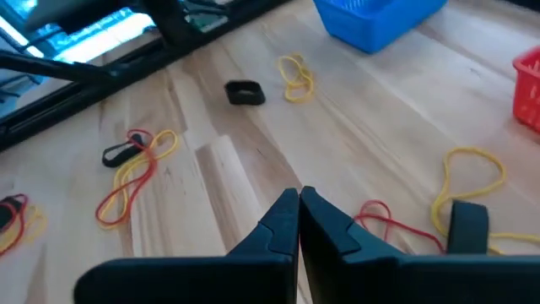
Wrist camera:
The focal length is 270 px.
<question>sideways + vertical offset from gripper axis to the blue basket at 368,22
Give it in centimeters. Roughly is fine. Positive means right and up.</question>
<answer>(9, 8)</answer>
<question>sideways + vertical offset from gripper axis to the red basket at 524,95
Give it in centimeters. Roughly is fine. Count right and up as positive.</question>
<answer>(18, 2)</answer>
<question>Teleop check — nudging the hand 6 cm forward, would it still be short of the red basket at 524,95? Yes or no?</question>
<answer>yes</answer>
